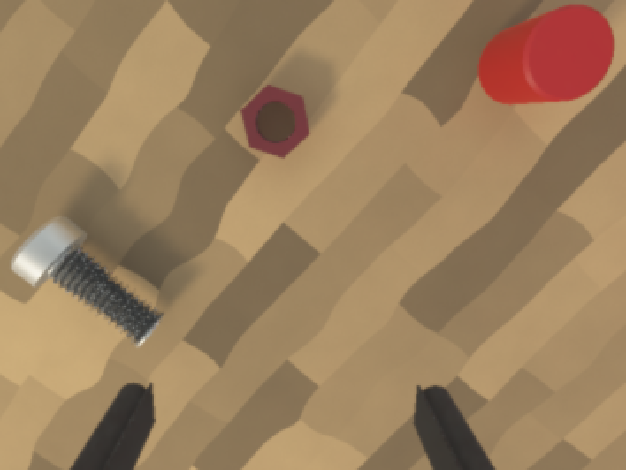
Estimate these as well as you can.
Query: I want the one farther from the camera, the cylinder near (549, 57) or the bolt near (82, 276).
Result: The bolt
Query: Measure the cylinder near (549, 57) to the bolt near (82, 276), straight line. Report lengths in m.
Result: 0.196 m
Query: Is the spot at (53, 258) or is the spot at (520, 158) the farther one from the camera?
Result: The spot at (520, 158)
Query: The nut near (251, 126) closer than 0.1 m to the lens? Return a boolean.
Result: False
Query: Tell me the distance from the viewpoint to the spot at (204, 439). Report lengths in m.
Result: 0.243 m
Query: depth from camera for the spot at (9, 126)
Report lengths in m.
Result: 0.202 m
